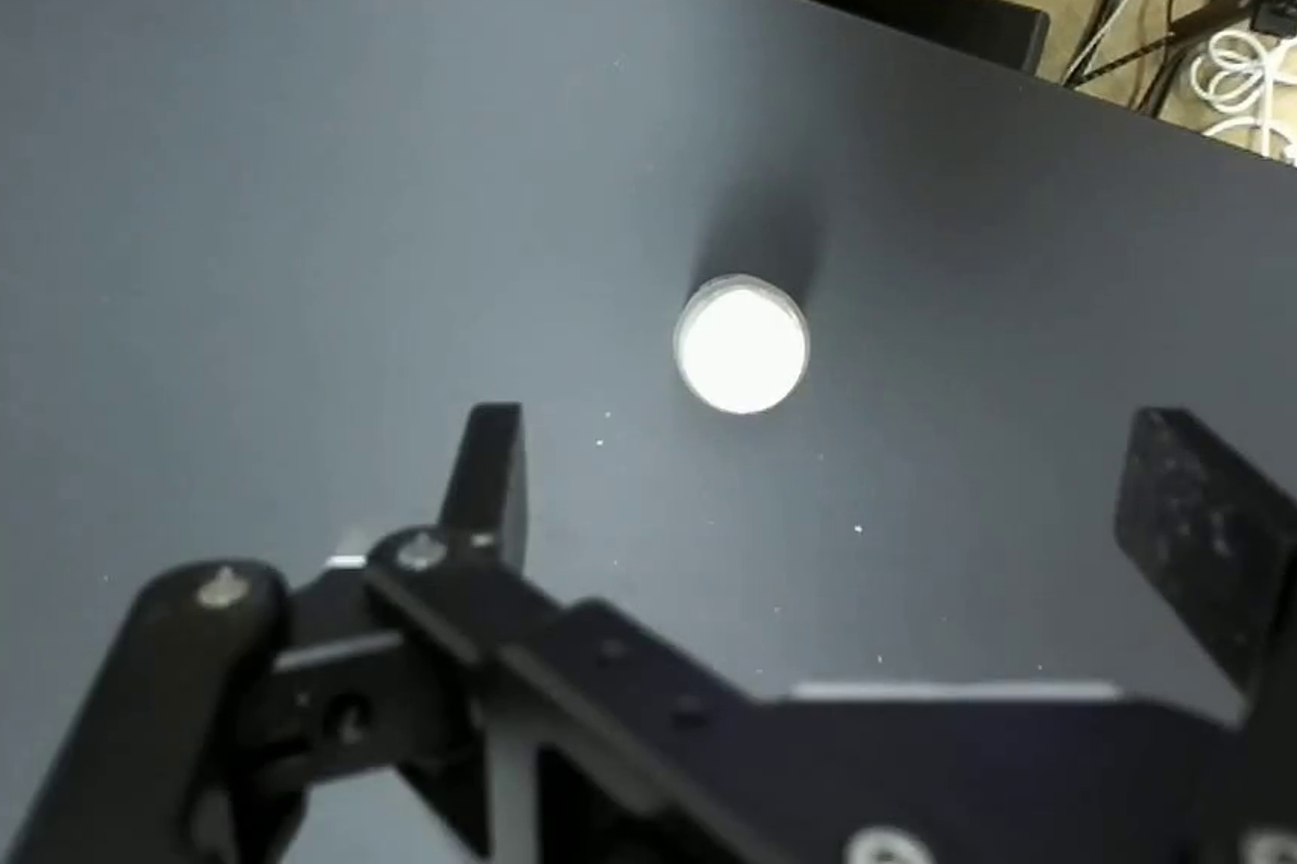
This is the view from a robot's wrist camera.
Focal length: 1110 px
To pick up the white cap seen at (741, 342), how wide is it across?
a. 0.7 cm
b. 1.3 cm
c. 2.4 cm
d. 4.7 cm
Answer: d
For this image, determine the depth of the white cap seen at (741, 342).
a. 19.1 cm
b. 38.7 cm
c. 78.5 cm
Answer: b
